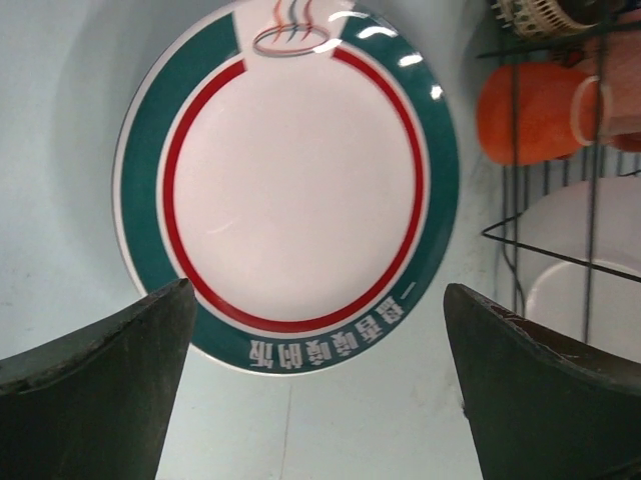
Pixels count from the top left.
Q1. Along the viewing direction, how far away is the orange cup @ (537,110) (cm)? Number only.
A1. 24.4

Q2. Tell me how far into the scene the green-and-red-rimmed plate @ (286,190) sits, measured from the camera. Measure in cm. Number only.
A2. 23.2

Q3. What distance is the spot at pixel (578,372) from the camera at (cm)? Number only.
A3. 7.2

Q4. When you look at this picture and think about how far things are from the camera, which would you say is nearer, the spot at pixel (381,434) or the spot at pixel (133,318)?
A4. spot at pixel (133,318)

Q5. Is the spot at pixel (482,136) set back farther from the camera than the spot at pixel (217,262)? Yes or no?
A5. Yes

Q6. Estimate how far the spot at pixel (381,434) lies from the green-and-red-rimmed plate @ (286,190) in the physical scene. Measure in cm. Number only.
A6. 21.1

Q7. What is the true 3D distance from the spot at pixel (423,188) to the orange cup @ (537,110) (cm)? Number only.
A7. 7.7

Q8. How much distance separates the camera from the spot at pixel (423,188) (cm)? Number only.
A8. 27.0

